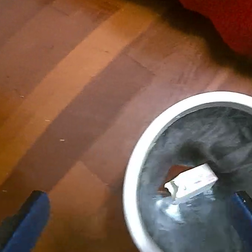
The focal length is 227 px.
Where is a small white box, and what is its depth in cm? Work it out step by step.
Pixel: (192, 182)
Edge pixels: (170, 195), (212, 170)
Size in the image = sqrt((212 - 170)**2 + (195 - 170)**2) = 49 px
True size ~ 10.0 cm
Distance = focal length * true size / size in the image = 227 * 10.0 / 49 = 46.3 cm
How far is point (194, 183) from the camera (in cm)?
43.8
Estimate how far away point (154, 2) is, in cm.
65.3
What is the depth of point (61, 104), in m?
0.577
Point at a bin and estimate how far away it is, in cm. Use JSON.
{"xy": [214, 187], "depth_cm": 46.5}
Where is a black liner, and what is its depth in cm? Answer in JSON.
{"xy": [247, 143], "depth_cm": 34.0}
